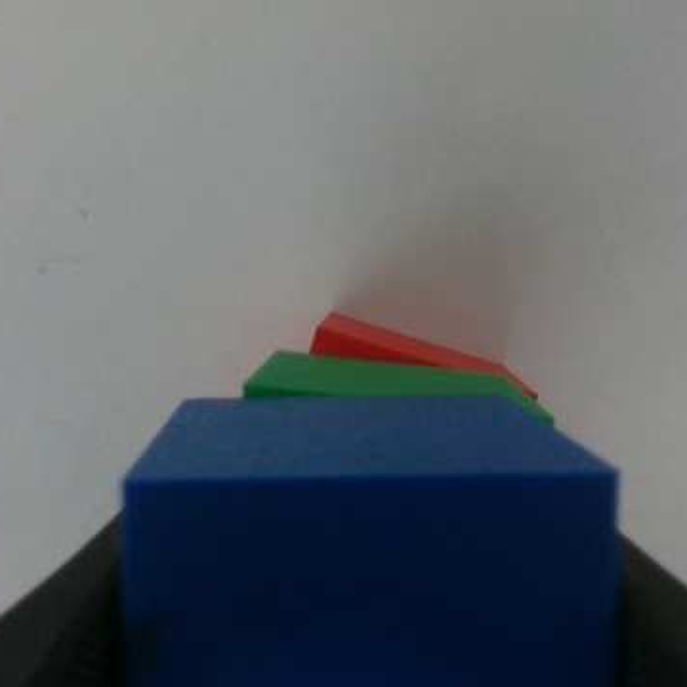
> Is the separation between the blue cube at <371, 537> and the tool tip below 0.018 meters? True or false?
false
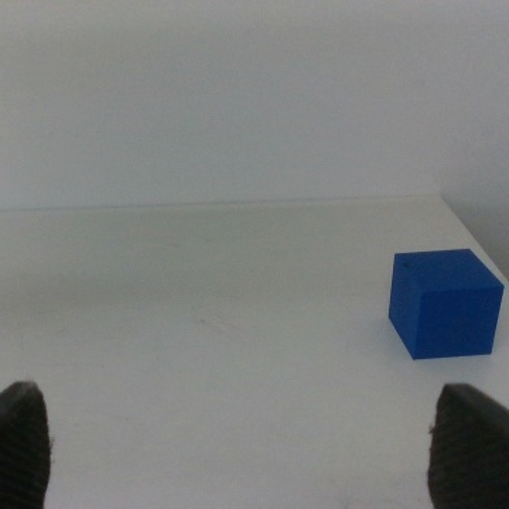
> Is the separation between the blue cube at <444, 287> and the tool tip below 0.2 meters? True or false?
false
